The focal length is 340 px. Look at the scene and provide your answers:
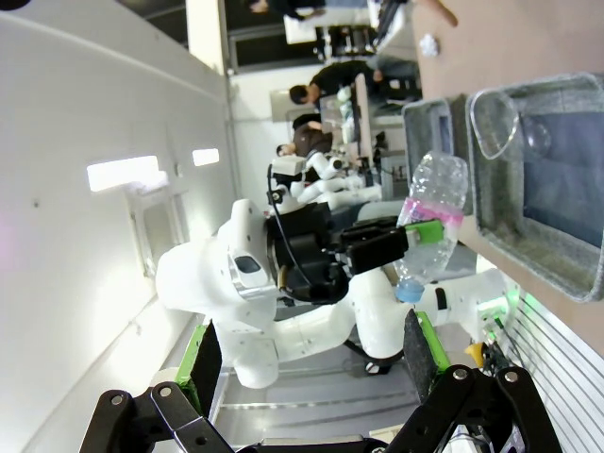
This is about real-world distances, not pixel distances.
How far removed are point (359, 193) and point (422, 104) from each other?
157.5 cm

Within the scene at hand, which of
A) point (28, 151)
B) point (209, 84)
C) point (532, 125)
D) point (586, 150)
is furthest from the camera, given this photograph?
point (209, 84)

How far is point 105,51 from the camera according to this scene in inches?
87.95

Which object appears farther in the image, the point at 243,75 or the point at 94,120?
the point at 243,75

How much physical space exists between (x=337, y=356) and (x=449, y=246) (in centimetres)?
445.7

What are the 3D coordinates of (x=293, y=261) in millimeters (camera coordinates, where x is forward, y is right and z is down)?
(359, -8, 30)

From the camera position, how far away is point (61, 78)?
1.745 meters

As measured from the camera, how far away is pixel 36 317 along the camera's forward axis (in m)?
1.438

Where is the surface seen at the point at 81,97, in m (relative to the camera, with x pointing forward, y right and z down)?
(1.982, -1.562, -0.967)

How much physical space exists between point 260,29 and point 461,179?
6.911 meters

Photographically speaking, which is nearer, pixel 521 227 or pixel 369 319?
pixel 521 227

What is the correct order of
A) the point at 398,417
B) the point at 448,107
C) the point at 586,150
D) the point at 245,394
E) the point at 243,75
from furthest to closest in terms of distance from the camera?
the point at 243,75 > the point at 245,394 > the point at 398,417 > the point at 448,107 > the point at 586,150

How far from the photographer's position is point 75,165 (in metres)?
1.943

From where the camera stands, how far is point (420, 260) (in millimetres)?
351

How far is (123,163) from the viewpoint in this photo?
2.555 m

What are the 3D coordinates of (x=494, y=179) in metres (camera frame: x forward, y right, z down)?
(0.478, 0.303, -0.084)

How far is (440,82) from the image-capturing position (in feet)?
2.360

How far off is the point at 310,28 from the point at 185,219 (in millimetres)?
3762

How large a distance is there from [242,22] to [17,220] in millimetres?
6113

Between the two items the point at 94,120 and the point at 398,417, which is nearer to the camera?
the point at 94,120

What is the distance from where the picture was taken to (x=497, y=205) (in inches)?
19.14

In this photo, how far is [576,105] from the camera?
11.48 inches

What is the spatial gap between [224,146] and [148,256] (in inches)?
139.27
